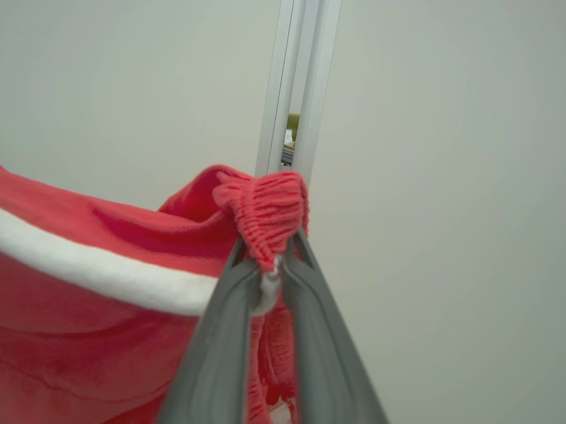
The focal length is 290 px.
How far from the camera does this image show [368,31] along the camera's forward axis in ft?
1.455

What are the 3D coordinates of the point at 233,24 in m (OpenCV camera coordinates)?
(-0.082, -0.306, 0.483)

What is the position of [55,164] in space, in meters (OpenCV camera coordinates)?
(-0.456, -0.096, 0.560)

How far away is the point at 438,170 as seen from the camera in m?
0.437

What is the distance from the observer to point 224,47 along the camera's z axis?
487mm

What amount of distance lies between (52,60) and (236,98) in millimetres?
385

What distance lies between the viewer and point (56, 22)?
0.539m

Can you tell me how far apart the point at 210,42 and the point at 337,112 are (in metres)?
0.244

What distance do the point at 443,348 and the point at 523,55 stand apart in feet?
1.401

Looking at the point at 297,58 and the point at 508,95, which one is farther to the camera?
the point at 297,58

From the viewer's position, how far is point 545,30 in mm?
345

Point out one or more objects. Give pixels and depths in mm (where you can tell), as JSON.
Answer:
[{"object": "metal post", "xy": [318, 77], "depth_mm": 458}, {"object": "garment", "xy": [48, 307]}]

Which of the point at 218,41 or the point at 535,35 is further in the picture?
the point at 218,41

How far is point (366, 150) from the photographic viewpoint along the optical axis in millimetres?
456

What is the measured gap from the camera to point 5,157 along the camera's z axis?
581 mm

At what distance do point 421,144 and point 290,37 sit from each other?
0.856 feet

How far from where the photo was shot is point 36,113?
1.839 ft

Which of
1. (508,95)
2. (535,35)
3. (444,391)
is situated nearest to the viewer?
(535,35)
